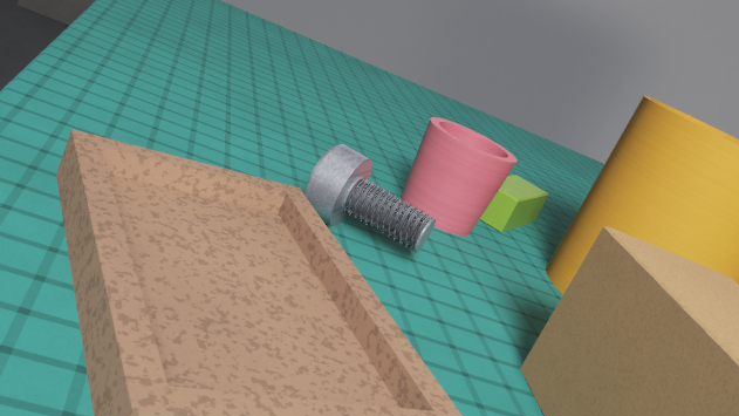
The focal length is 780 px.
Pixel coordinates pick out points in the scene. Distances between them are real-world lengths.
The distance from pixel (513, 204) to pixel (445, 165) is 62 mm.
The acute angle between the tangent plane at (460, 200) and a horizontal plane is 85 deg.
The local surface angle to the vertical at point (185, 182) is 0 deg.
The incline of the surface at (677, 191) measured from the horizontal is 90 deg.
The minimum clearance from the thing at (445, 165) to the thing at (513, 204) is 14 mm.
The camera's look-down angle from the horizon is 17 deg.
